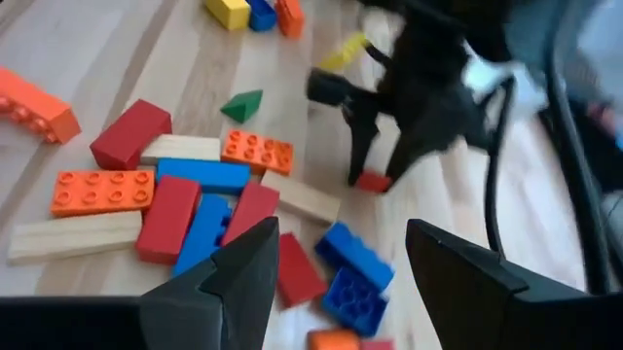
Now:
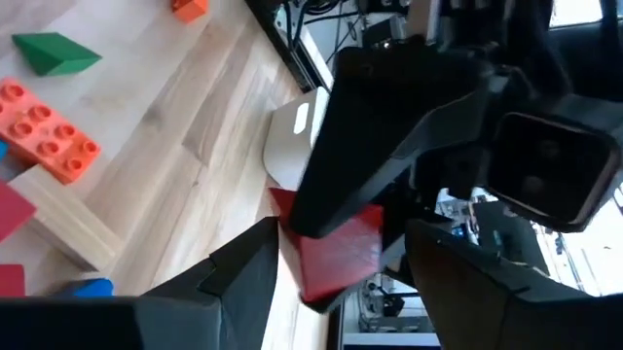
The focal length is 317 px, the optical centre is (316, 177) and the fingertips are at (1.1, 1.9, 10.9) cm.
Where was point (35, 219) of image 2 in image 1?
[282, 200]
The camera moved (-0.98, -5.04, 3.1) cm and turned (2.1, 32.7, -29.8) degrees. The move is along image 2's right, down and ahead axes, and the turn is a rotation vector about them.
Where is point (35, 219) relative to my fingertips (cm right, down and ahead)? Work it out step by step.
Same point in image 1: (282, 200)
Lens distortion: small
With the camera's turn undone = (282, 200) rotated by (-2.1, -32.7, 29.8) degrees = (57, 138)
Disparity in y = 138 - 219 = -81 px
Pixels from centre = 138 - 177 = -39 px
Depth = (focal length * move down - pixels from centre * move ahead) / disparity = (317 * (-5.04) - (-39) * 3.1) / (-81) = (-1597.68 - (-120.9)) / (-81) = -1476.78 / (-81) = 18.2 cm
Right of the camera: about -16.3 cm
Down from the camera: about 2.5 cm
Offset = (right, down, depth) - fingertips = (-16.3, 2.5, 18.2) - (1.1, 1.9, 10.9) = (-17.4, 0.6, 7.3) cm
Between the fingers? no
